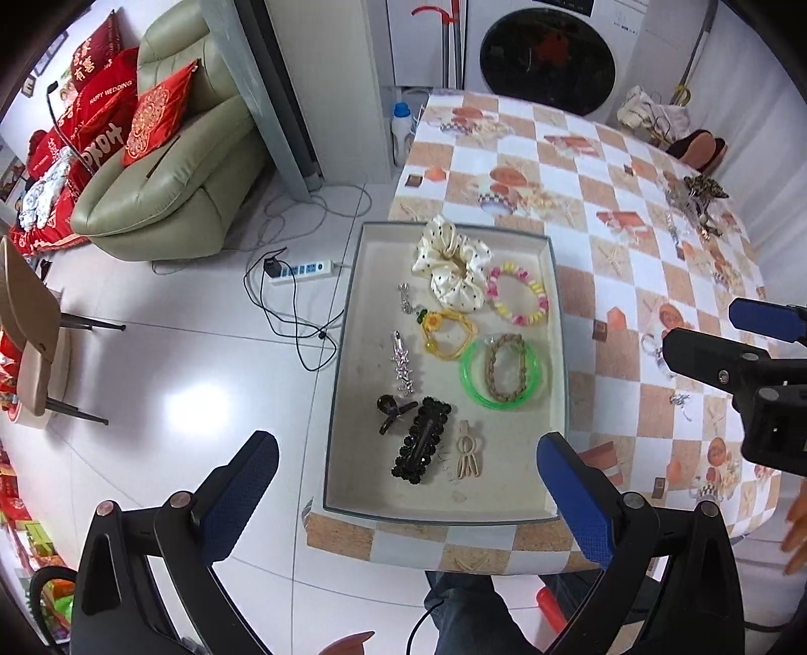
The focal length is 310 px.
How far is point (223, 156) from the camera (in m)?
0.656
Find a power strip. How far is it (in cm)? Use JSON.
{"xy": [312, 269], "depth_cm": 96.7}
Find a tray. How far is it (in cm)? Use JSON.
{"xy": [508, 492], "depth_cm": 26.0}
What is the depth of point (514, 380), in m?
0.292
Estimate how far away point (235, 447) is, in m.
0.832
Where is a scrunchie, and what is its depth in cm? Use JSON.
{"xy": [458, 289], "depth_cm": 30.1}
